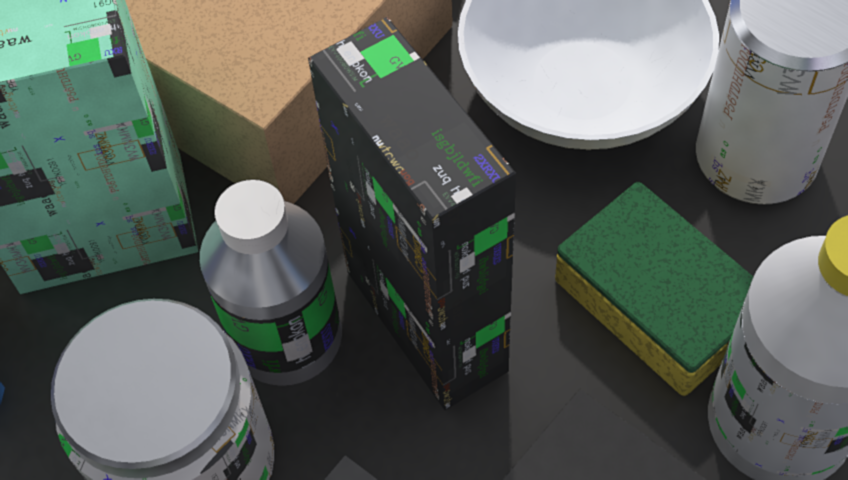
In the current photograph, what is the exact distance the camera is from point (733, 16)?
1.988 ft

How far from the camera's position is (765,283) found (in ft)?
1.74

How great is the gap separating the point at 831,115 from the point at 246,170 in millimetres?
298

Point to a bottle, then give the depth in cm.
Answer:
(271, 284), 57.3 cm

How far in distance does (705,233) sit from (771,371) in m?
0.16

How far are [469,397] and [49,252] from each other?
22.4 centimetres

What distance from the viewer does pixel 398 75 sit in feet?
1.71

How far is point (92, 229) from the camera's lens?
649 millimetres

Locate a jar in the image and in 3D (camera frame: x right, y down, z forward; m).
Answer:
(159,398), at (-0.110, 0.066, 0.541)

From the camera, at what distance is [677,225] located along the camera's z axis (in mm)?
649

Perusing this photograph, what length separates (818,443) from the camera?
22.24 inches

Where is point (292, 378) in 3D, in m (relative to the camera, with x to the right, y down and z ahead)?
(-0.065, 0.069, 0.644)

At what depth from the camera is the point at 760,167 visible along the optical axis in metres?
0.66

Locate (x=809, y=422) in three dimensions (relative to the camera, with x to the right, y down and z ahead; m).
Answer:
(0.162, 0.077, 0.547)

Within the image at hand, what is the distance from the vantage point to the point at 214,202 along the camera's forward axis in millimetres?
707

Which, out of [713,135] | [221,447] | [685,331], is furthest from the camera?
[713,135]

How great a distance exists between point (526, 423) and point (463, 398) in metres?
0.03

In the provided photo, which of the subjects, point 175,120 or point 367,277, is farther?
point 175,120

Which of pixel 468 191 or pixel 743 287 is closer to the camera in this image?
pixel 468 191
